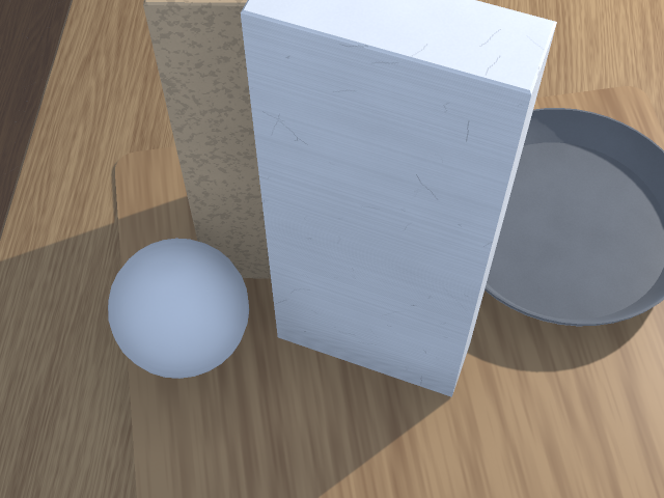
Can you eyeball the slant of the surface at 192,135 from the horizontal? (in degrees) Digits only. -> 90
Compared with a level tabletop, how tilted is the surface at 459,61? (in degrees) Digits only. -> 0
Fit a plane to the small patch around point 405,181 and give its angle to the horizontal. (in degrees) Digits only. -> 90
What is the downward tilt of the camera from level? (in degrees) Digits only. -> 59
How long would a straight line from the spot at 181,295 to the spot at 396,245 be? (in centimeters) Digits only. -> 11
